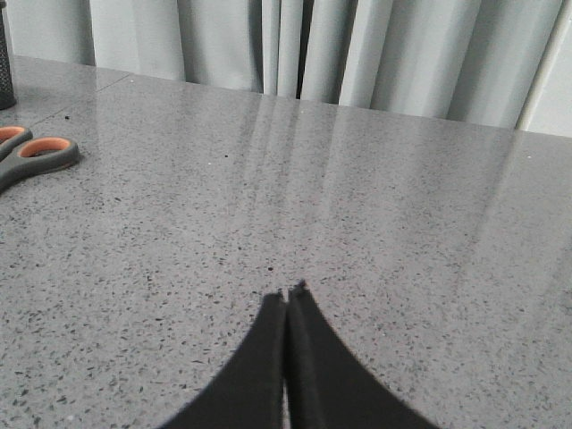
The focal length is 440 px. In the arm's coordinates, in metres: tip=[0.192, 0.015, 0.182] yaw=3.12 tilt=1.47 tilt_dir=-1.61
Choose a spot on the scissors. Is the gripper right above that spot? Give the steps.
Scissors: at (27, 155)
Spot straight below the gripper: below the picture
Offset right in the picture: about -0.194 m
Offset up in the picture: about 0.236 m
Picture right, in the arm's axes = (cos(yaw), sin(yaw)) = (cos(3.12), sin(3.12)) = (-1.000, 0.022)
Picture up, in the arm's axes = (-sin(yaw), cos(yaw)) = (-0.022, -1.000)
Move = offset right * picture right + offset up * picture up = -0.194 * (-1.000, 0.022) + 0.236 * (-0.022, -1.000) = (0.189, -0.240) m
Target = tip + move = (0.192, 0.015) + (0.189, -0.240) = (0.381, -0.225) m
Distance to move = sqrt(0.189^2 + (-0.240)^2) = 0.305 m
Lined up (within 0.02 m)? 0.305 >= 0.02, so no
